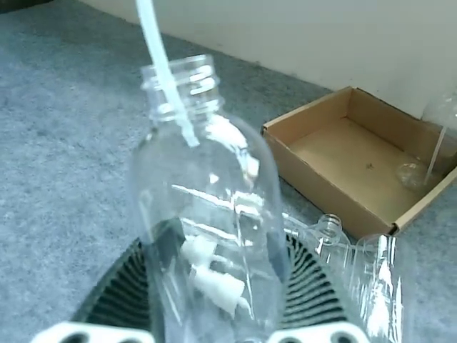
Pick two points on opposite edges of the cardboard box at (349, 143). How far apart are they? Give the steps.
Real size ≈ 15.8 cm
Opposite edges: (304, 106), (425, 207)
Size in the image = √((425 − 304)² + (207 − 106)²) = 158 px
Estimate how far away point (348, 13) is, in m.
0.407
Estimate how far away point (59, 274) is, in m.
0.241
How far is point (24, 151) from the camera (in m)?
0.333
